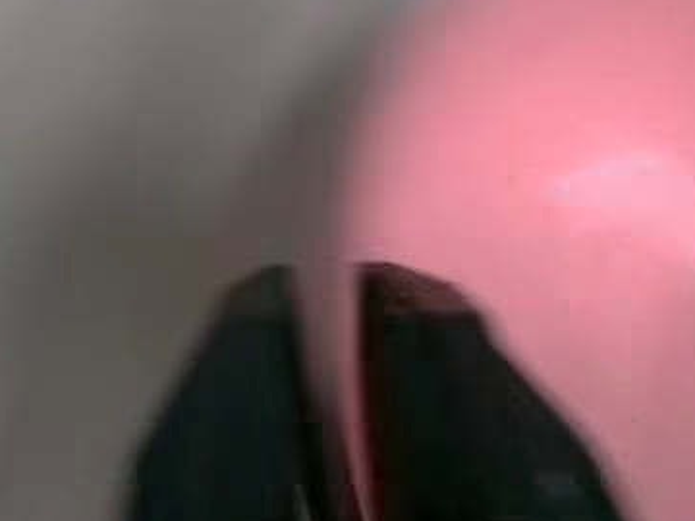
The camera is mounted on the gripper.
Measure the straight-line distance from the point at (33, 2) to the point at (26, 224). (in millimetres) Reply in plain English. Straight-line distance, the point at (33, 2) to the point at (26, 224): 50 mm.
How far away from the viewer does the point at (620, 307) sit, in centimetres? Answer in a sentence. The z-distance from the camera to the point at (620, 307) is 14.4 cm.
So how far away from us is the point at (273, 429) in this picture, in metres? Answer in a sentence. Looking through the camera, the point at (273, 429) is about 0.066 m away.
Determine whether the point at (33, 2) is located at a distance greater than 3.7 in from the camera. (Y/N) Y
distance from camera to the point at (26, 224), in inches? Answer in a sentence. From where the picture was taken, the point at (26, 224) is about 5.1 in away.
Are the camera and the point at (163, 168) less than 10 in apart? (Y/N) Y
